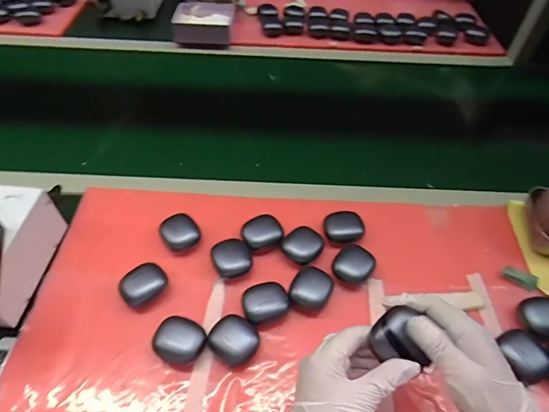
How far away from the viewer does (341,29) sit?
907 mm

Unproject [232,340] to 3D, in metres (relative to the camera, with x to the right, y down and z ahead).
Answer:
(-0.048, 0.156, 0.447)

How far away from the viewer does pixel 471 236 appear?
57.6cm

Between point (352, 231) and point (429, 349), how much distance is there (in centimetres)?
24.3

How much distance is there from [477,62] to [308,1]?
1.873 ft

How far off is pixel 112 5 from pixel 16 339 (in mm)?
815

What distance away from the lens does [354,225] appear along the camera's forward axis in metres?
0.549

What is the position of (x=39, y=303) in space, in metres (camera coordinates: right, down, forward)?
(-0.299, 0.124, 0.492)

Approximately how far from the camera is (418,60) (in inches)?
36.08

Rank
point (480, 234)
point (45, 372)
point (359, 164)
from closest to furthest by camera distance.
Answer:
point (45, 372) → point (480, 234) → point (359, 164)

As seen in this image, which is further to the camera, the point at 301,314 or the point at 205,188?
the point at 205,188

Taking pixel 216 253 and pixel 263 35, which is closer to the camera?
pixel 216 253

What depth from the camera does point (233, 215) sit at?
0.560 metres

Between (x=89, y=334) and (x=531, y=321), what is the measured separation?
1.762 ft

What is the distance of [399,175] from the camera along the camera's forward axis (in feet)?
3.829

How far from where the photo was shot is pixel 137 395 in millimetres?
425

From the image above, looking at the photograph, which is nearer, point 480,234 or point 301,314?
point 301,314

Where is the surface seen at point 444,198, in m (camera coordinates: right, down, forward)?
(0.282, -0.013, 0.643)

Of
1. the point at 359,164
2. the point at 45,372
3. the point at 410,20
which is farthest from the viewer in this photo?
the point at 359,164

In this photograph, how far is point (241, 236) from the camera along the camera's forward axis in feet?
1.755

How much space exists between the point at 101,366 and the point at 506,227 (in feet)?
1.915

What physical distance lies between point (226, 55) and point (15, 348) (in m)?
0.679

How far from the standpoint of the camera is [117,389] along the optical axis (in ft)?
1.414
